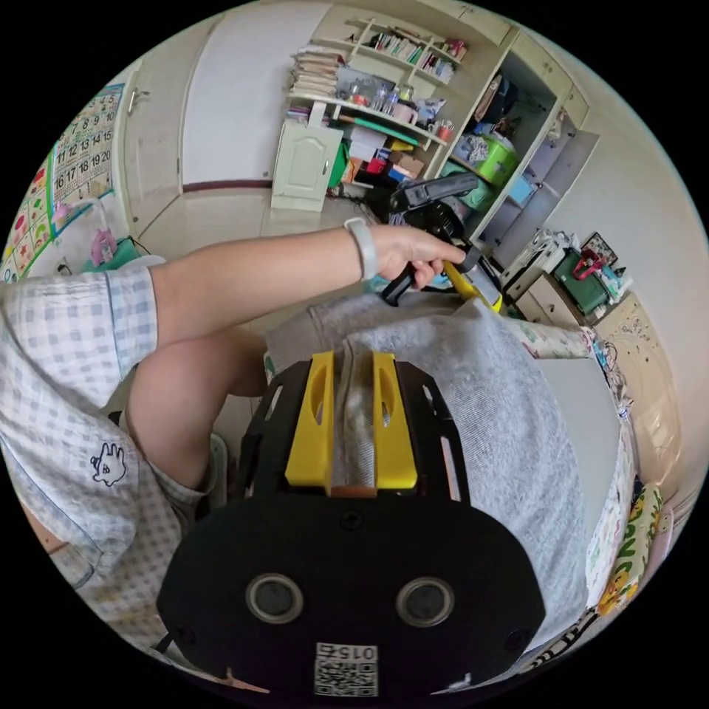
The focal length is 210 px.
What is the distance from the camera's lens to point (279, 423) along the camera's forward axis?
0.077 meters

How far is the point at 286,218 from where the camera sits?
1255 millimetres

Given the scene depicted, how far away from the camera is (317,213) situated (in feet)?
4.603

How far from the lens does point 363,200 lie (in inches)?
68.17

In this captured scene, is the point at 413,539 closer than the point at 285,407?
Yes

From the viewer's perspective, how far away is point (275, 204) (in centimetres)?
124.9

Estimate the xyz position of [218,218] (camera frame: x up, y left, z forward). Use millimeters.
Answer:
(983, 934, 1078)

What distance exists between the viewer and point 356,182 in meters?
1.450

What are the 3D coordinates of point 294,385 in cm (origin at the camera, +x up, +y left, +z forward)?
(-1.2, 2.7, 9.5)

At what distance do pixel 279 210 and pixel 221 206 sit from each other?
0.484 meters

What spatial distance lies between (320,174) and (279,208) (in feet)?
1.314

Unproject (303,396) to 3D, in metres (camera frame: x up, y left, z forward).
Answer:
(-0.016, 0.022, 0.091)

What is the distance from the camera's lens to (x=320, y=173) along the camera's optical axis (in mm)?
1122

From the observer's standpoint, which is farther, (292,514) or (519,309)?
(519,309)

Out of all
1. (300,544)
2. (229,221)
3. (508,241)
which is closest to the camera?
(300,544)

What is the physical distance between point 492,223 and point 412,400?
2769 mm

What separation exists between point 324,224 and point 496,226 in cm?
198.9

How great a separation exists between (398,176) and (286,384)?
6.175 ft

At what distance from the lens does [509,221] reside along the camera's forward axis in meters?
1.669

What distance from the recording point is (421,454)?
0.065m

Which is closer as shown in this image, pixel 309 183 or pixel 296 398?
pixel 296 398

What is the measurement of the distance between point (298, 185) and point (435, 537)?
1762 millimetres

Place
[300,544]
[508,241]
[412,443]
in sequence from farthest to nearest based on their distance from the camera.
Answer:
[508,241], [412,443], [300,544]
